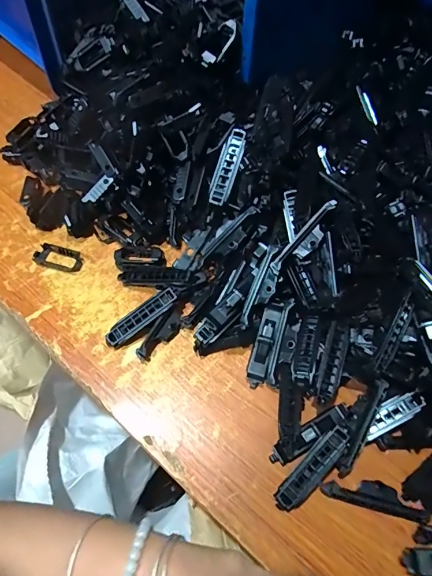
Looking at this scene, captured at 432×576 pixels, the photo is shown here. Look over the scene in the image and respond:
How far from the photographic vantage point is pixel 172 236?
1.338ft

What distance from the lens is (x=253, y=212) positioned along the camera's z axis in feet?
1.192

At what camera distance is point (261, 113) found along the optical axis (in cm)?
38.4

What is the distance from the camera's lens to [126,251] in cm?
40.4

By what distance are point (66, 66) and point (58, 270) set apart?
24.7 cm

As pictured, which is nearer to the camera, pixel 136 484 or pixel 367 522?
pixel 367 522

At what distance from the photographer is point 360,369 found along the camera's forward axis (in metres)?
0.338

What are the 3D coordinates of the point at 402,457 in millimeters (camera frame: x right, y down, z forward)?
(158, 144, 323)

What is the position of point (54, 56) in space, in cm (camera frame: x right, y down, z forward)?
(-19.9, -28.4, 47.0)

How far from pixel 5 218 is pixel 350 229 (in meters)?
0.370

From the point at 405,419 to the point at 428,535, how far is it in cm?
8.4

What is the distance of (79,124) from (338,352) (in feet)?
1.153

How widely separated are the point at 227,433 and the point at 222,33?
0.389 m

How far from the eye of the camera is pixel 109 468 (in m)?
0.465

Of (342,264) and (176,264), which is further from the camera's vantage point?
(176,264)

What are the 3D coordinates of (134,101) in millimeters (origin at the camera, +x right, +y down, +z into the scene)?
(-78, -179, 368)

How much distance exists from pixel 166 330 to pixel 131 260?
91 millimetres

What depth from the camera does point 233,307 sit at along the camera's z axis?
13.75 inches

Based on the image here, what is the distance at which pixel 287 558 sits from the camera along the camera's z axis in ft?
0.951

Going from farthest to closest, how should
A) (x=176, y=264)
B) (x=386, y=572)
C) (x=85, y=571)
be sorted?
1. (x=176, y=264)
2. (x=386, y=572)
3. (x=85, y=571)

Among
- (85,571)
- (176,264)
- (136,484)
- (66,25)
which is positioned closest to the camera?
(85,571)

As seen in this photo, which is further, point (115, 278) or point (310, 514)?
point (115, 278)

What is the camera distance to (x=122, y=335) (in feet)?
1.175
